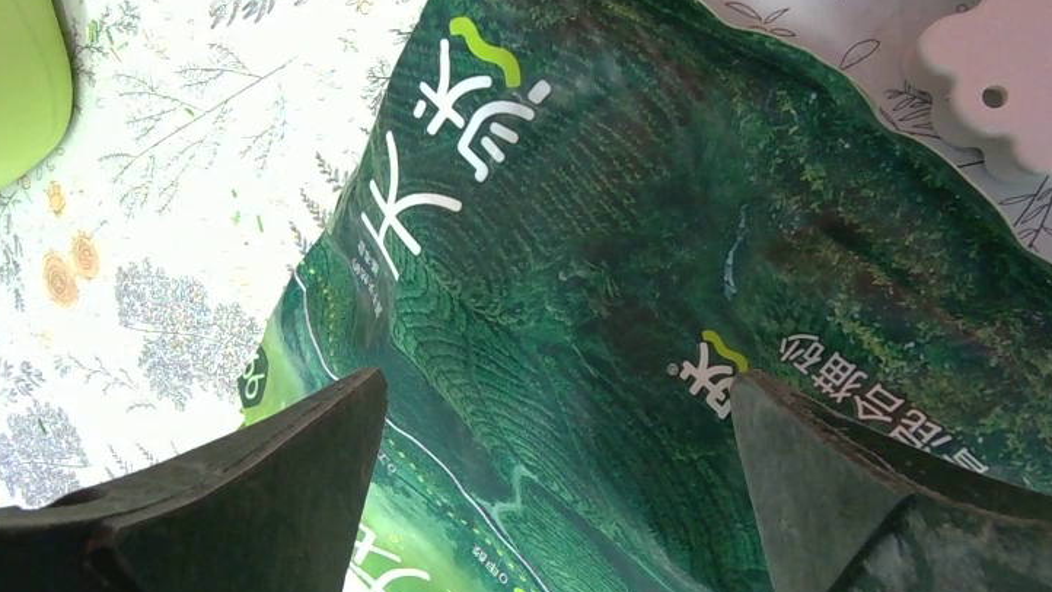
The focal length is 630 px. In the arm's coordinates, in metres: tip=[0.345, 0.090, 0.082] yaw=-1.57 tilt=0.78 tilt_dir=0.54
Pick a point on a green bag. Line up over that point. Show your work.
Green bag: pixel (638, 217)
Spot straight below the gripper: (557, 382)
Offset right in the picture ≈ 0.013 m
Offset up in the picture ≈ 0.037 m
Picture right, in the arm's axes = (cos(yaw), sin(yaw)) = (cos(-1.57), sin(-1.57)) = (0.001, -1.000)
Picture up, in the arm's axes = (-sin(yaw), cos(yaw)) = (1.000, 0.001)
Move = offset right × picture right + offset up × picture up = 0.013 × (0.001, -1.000) + 0.037 × (1.000, 0.001) = (0.037, -0.013) m
New position = tip + move = (0.345, 0.090) + (0.037, -0.013) = (0.382, 0.077) m
Length of the move = √(0.037² + (-0.013)²) = 0.039 m
Lined up to begin with (within 0.02 m)? 0.039 ≥ 0.02, so no
